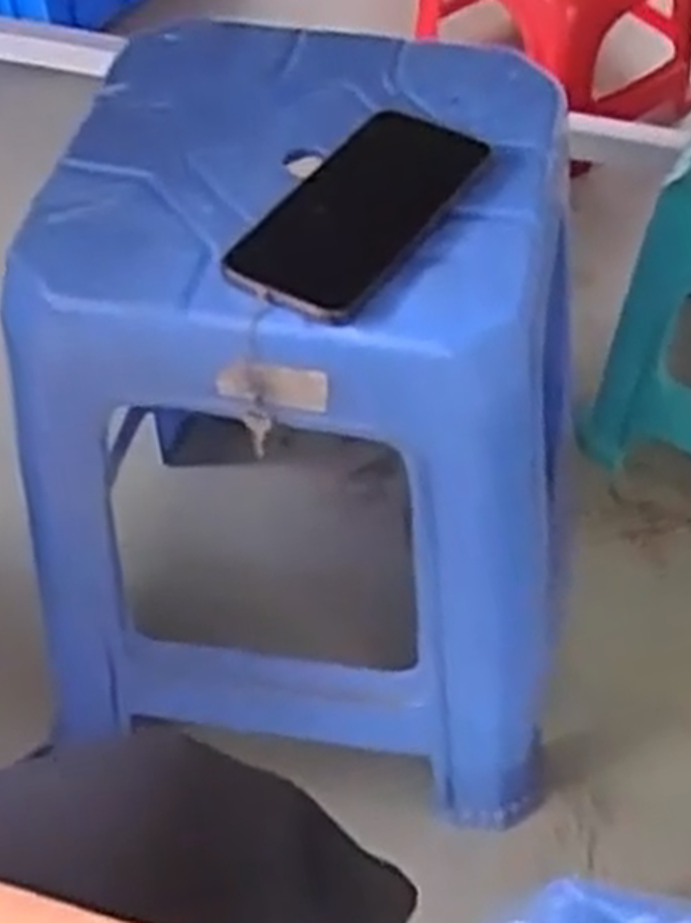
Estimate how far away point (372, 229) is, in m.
0.66
